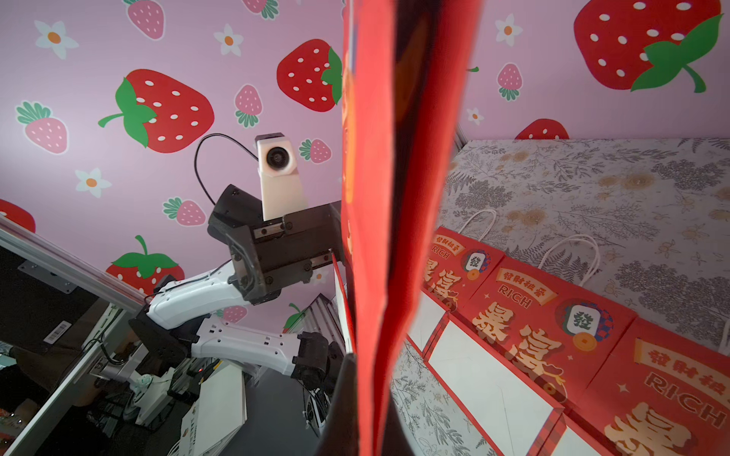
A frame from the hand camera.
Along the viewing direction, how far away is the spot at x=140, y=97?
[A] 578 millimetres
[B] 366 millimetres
A
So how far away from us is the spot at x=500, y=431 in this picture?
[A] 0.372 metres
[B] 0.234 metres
A
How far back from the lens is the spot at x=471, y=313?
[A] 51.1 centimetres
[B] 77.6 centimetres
A
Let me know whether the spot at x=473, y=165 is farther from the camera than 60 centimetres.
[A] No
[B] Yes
B
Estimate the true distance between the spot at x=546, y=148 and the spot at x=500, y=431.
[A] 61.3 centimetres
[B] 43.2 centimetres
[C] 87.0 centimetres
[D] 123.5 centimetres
A
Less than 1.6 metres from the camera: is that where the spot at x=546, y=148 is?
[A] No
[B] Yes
B
